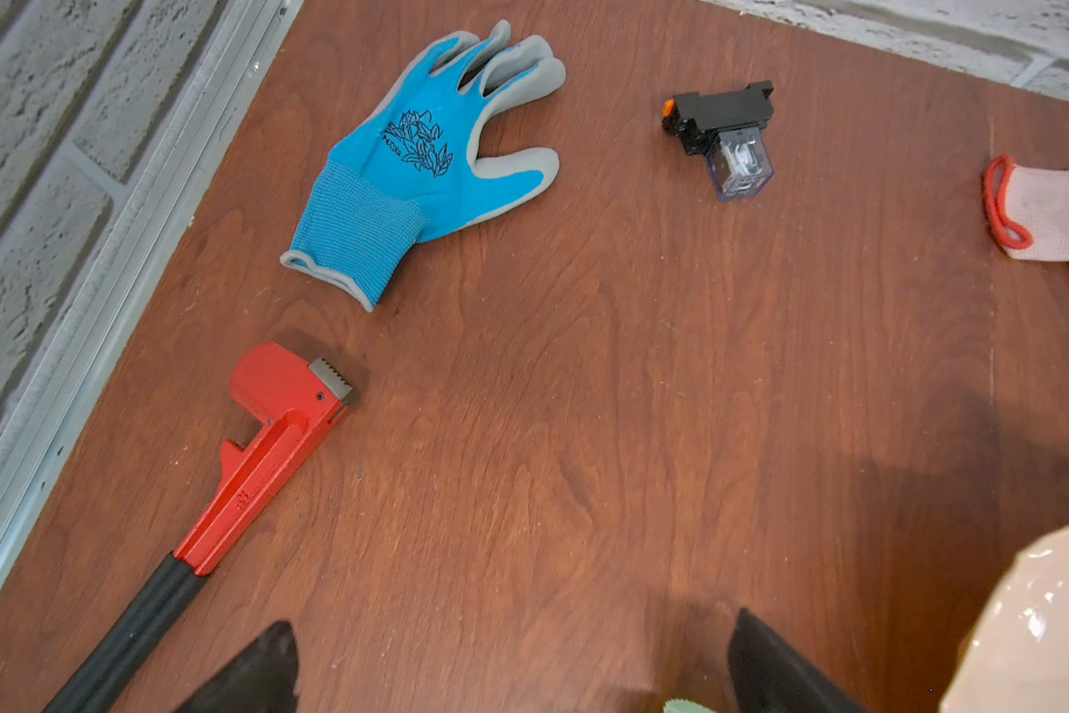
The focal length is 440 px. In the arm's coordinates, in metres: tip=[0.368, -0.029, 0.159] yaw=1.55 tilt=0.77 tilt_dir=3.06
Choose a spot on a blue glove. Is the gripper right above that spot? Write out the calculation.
Blue glove: pixel (402, 188)
Going straight down, the gripper lands at: (503, 566)
Error right in the image ≈ -0.067 m
Error up in the image ≈ 0.215 m
Image right, in the arm's axes = (cos(yaw), sin(yaw)) = (cos(1.55), sin(1.55)) = (0.021, 1.000)
Image up, in the arm's axes = (-sin(yaw), cos(yaw)) = (-1.000, 0.021)
Move = error right × image right + error up × image up = -0.067 × (0.021, 1.000) + 0.215 × (-1.000, 0.021) = (-0.216, -0.062) m
Target = tip + move = (0.368, -0.029) + (-0.216, -0.062) = (0.152, -0.091) m
Distance to move = √((-0.216)² + (-0.062)²) = 0.225 m
Lined up (within 0.02 m)? 0.225 ≥ 0.02, so no
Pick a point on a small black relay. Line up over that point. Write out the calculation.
Small black relay: pixel (716, 125)
Going straight down, the gripper lands at: (503, 566)
Error right in the image ≈ 0.141 m
Error up in the image ≈ 0.262 m
Image right, in the arm's axes = (cos(yaw), sin(yaw)) = (cos(1.55), sin(1.55)) = (0.021, 1.000)
Image up, in the arm's axes = (-sin(yaw), cos(yaw)) = (-1.000, 0.021)
Move = error right × image right + error up × image up = 0.141 × (0.021, 1.000) + 0.262 × (-1.000, 0.021) = (-0.259, 0.147) m
Target = tip + move = (0.368, -0.029) + (-0.259, 0.147) = (0.109, 0.118) m
Distance to move = √((-0.259)² + 0.147²) = 0.298 m
Lined up to begin with (within 0.02 m)? 0.298 ≥ 0.02, so no
